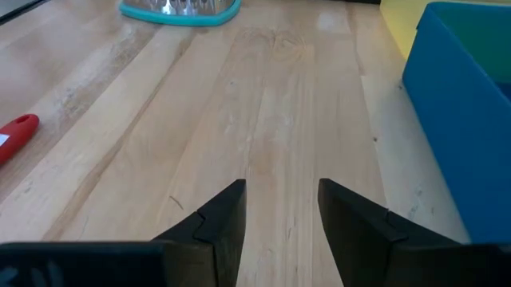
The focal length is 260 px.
Question: Looking down the gripper's axis, how far ahead of the tips is the red spoon at column 17, row 132? Roughly is fine.
Answer: Along the gripper's pointing direction, the red spoon at column 17, row 132 lies ahead of the fingertips by 7 cm.

Question: Tell me the sideways distance I'd have to cover to line up with the red spoon at column 17, row 132. Roughly is fine.
Answer: The left-right offset of the red spoon at column 17, row 132 with respect to the end effector is 18 cm left.

